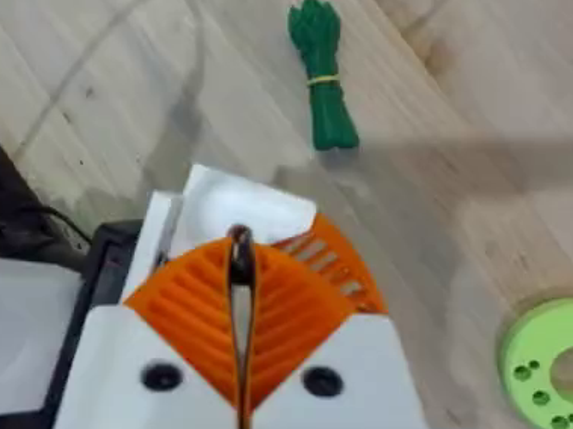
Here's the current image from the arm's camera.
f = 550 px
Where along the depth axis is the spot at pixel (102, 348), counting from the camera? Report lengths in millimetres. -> around 117 mm
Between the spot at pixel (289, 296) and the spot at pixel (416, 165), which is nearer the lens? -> the spot at pixel (289, 296)
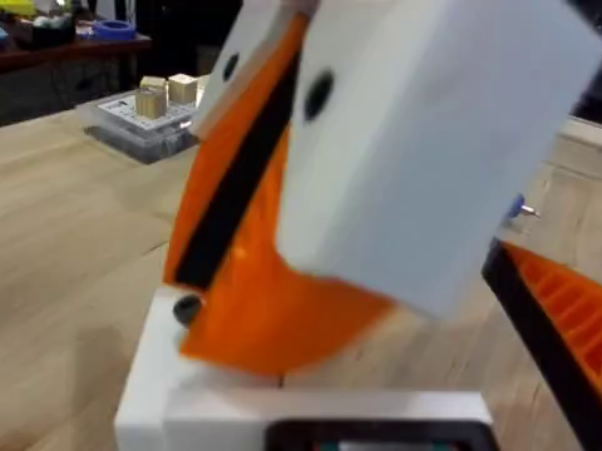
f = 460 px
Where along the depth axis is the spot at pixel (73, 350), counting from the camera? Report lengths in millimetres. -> around 314 mm
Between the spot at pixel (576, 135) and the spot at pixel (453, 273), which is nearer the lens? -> the spot at pixel (453, 273)
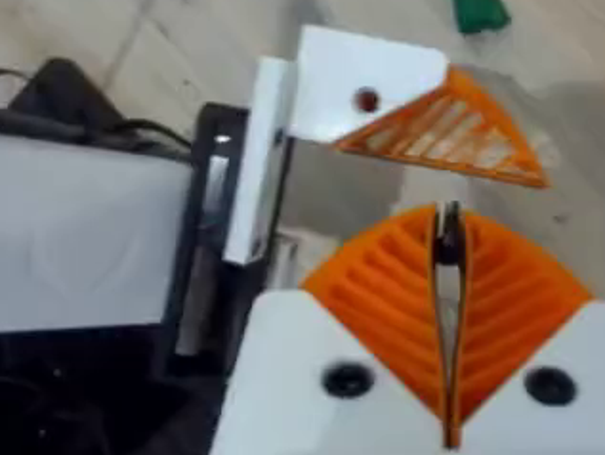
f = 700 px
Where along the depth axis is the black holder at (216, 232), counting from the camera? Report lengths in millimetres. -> around 253 mm
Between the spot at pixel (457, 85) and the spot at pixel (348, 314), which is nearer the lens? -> the spot at pixel (348, 314)
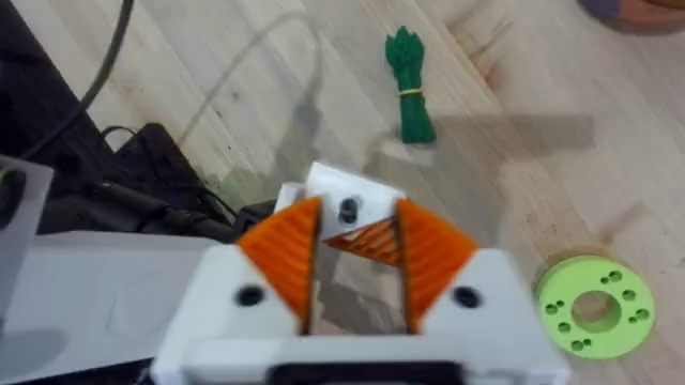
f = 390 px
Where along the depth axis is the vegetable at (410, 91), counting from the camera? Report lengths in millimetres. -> around 338 mm
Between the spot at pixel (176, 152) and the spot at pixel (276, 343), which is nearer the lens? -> the spot at pixel (276, 343)
